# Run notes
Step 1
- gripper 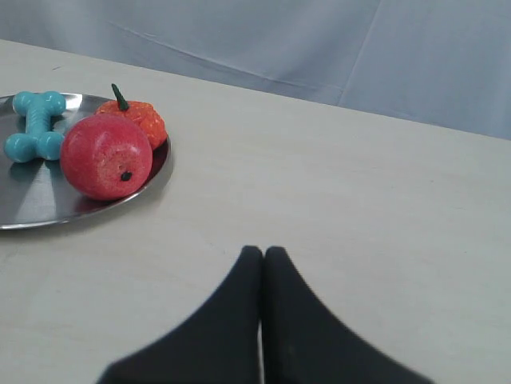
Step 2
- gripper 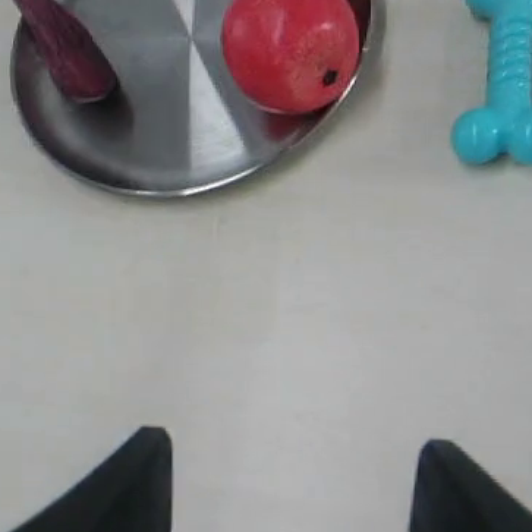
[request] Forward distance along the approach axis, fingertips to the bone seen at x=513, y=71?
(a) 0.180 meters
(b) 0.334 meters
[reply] (b) 0.334 meters
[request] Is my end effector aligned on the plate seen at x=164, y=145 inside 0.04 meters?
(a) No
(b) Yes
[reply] (a) No
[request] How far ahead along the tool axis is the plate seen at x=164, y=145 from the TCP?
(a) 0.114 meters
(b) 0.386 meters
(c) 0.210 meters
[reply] (b) 0.386 meters
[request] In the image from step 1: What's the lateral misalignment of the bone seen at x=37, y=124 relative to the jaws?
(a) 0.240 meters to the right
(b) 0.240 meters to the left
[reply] (b) 0.240 meters to the left
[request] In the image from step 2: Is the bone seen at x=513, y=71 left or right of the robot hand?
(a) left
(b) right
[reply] (b) right
